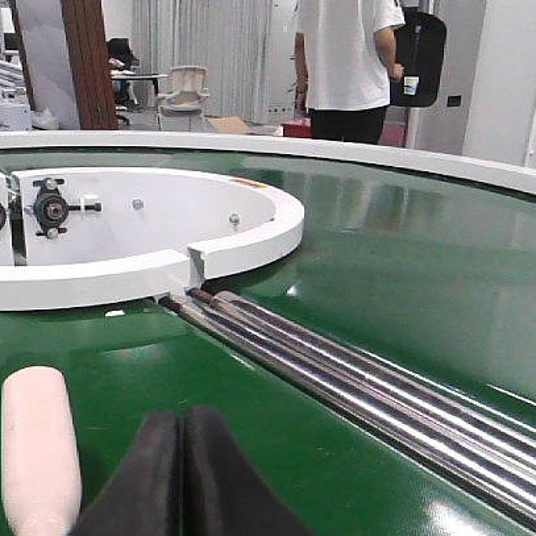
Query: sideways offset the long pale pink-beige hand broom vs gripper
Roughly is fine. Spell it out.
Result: left sixty-six millimetres
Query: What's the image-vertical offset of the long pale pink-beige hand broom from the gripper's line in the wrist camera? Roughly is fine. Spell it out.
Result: down one hundred twenty millimetres
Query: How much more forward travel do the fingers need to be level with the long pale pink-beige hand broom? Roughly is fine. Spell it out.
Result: one hundred sixty-seven millimetres
